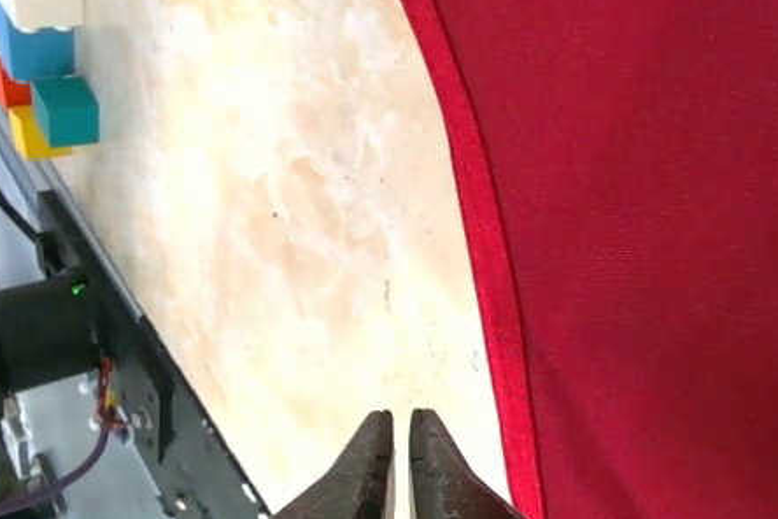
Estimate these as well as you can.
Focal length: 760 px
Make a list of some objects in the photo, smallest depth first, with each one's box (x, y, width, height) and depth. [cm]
1. teal toy block: [30, 75, 70, 72], 38.2 cm
2. yellow toy block: [9, 105, 63, 55], 42.9 cm

